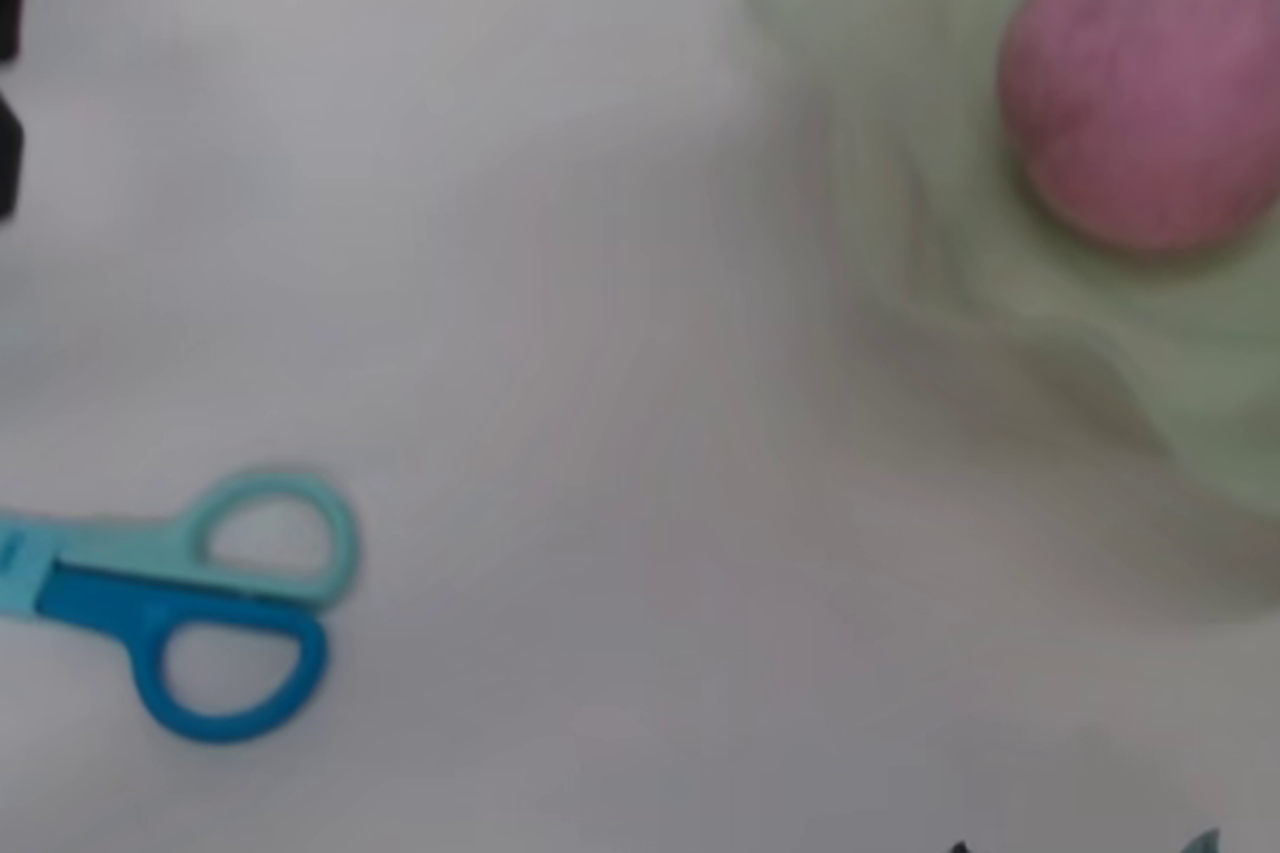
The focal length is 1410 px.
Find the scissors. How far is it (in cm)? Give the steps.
Location: (134, 582)
Opposite edges: (148, 521), (173, 731)
Size in pixels = sqrt((173 - 148)**2 + (731 - 521)**2) = 211 px
True size ~ 4.2 cm
Distance from the camera = focal length * true size / size in pixels = 1410 * 4.2 / 211 = 28.1 cm
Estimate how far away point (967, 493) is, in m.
0.286
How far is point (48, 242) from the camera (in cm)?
31.6
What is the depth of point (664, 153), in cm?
33.0
